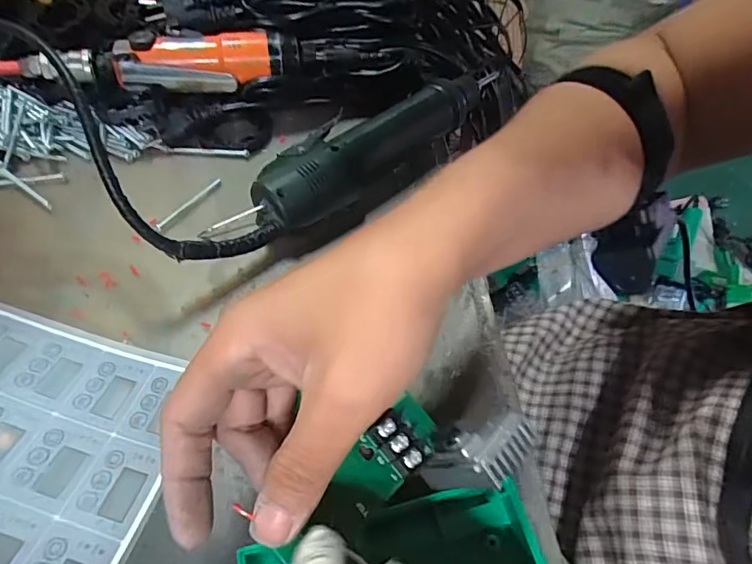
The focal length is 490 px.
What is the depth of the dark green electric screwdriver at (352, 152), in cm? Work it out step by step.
Opposite edges: (202, 237), (497, 72)
Physical size parallel to the image plane ≈ 25.1 cm
Size in pixels = √((497 − 202)² + (237 − 72)²) = 338 px
Distance = focal length × physical size / size in pixels = 490 × 25.1 / 338 = 36.4 cm
